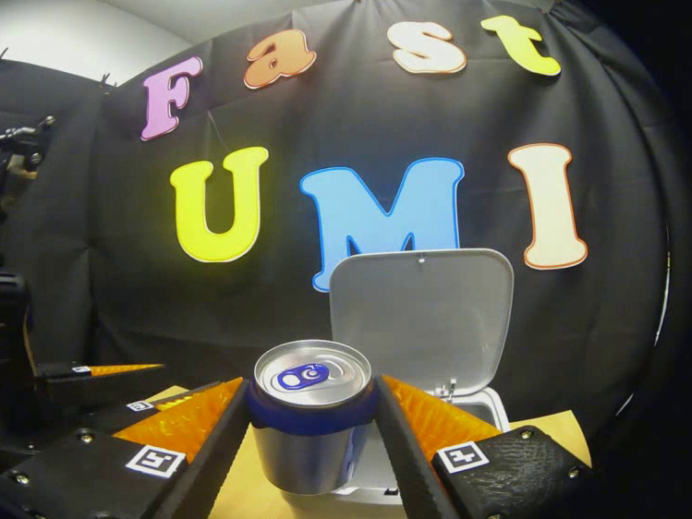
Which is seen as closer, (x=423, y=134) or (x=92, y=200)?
(x=423, y=134)

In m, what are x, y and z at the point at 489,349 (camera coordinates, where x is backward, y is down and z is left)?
(-0.289, 0.113, -0.162)

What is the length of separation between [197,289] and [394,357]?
1.851 feet

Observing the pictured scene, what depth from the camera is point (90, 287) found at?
72.8cm

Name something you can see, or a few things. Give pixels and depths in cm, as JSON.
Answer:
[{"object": "pop can", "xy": [311, 421], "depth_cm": 11.1}, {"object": "bin", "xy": [430, 319], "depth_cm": 29.8}]

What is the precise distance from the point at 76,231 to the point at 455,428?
1141mm

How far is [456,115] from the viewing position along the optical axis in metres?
0.534

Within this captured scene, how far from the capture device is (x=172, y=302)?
69.8cm

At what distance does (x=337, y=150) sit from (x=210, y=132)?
0.341 meters

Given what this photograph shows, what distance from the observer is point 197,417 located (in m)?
0.095

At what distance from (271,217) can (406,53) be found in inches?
22.31

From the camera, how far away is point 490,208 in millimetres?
542

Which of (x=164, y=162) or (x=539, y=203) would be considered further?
(x=164, y=162)

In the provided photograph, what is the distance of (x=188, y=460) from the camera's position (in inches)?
2.55

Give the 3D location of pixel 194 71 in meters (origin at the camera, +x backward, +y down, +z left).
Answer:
(-0.605, -0.625, 0.421)

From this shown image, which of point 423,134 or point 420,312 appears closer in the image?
point 420,312

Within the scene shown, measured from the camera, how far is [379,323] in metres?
0.312

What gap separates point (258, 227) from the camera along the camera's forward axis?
630mm
